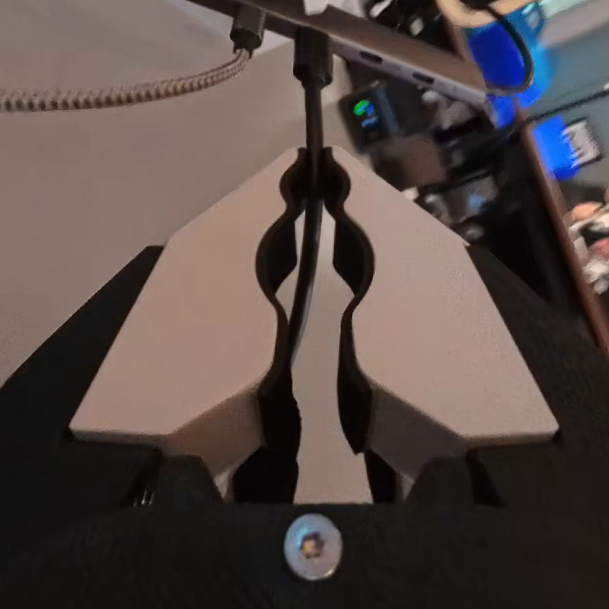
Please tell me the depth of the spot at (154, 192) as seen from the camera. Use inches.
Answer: Looking through the camera, the spot at (154, 192) is about 11.0 inches away.
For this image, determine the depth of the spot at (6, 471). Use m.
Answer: Measured from the camera, the spot at (6, 471) is 0.067 meters away.
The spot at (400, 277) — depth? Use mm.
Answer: From where the picture was taken, the spot at (400, 277) is about 89 millimeters away.
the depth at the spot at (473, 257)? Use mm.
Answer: From where the picture was taken, the spot at (473, 257) is about 93 millimeters away.
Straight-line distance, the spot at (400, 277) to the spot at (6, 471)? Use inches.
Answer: The segment joining the spot at (400, 277) and the spot at (6, 471) has a length of 2.4 inches.
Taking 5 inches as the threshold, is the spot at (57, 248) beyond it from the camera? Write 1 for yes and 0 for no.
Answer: 1
